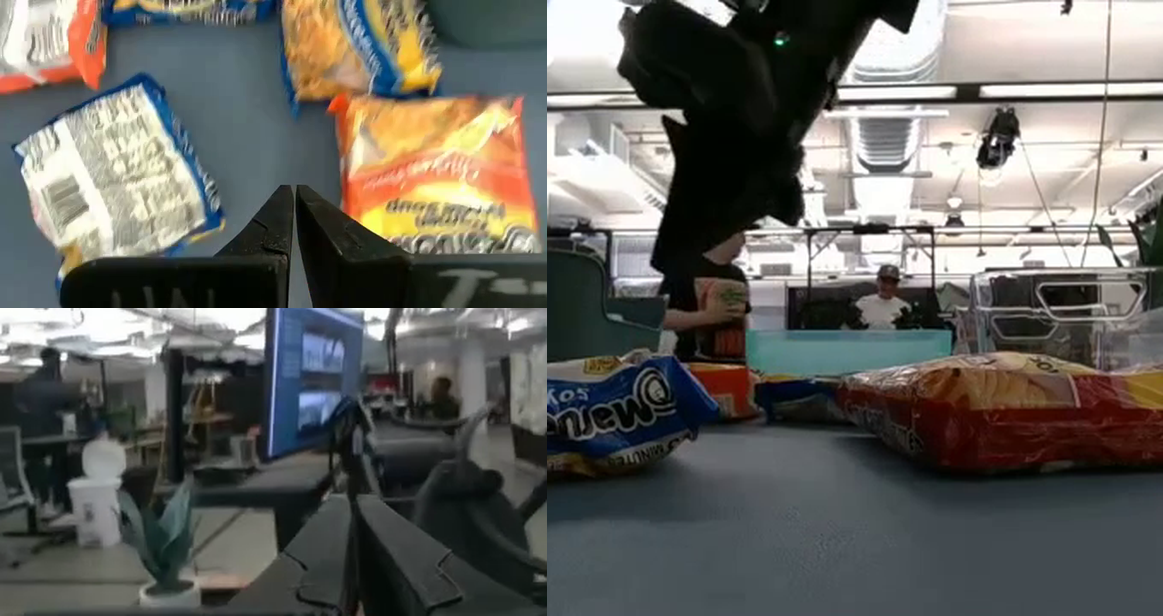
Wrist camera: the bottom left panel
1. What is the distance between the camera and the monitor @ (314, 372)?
approximately 1.26 m
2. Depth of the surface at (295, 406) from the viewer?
approximately 1.18 m
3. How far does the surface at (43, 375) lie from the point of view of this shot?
approximately 4.82 m
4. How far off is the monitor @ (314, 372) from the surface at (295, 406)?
approximately 0.14 m
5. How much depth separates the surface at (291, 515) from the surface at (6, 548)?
approximately 3.00 m
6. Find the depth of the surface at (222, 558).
approximately 3.50 m
